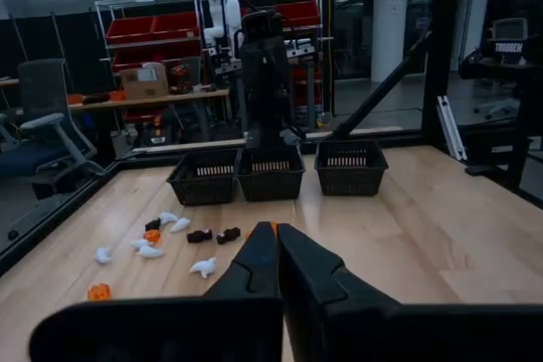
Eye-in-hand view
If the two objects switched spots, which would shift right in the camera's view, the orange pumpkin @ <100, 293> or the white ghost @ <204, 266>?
the orange pumpkin
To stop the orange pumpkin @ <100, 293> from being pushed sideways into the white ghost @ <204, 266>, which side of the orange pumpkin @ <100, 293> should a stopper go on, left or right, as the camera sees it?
right
